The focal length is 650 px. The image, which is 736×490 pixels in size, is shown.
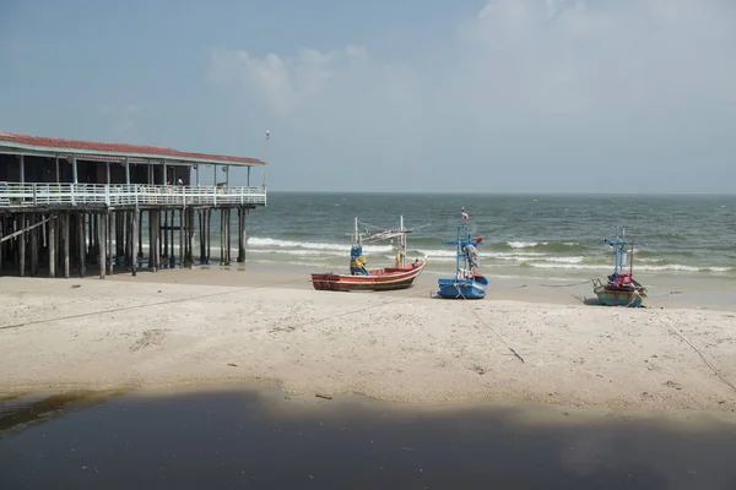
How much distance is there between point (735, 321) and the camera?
17.6 meters

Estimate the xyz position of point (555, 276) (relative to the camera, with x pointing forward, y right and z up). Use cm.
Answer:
(3269, 945, -158)

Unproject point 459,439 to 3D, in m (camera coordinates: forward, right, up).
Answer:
(10.38, 1.47, -3.12)

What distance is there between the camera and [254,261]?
38.3 meters

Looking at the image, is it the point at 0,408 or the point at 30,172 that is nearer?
the point at 0,408

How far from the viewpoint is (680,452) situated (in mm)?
10078

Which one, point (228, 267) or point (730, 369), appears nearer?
point (730, 369)

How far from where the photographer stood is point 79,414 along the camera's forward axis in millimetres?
11156

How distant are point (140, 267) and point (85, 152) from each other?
27.1 feet

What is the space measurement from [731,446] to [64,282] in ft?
68.5

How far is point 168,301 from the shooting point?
1919 cm

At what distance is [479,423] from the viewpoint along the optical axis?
36.2 ft

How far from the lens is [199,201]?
31.6 metres

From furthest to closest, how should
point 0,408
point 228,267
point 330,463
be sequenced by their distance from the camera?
point 228,267 > point 0,408 > point 330,463

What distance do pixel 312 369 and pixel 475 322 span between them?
218 inches

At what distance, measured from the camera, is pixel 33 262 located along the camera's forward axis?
25.4 metres

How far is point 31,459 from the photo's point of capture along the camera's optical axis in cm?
941

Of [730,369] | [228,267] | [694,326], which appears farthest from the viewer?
[228,267]

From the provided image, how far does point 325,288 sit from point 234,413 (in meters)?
14.1

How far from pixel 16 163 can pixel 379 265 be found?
1905 cm

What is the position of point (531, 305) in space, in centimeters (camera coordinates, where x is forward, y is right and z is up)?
(2044, 517, -192)

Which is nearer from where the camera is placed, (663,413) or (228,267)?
(663,413)

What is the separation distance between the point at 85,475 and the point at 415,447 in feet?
15.7
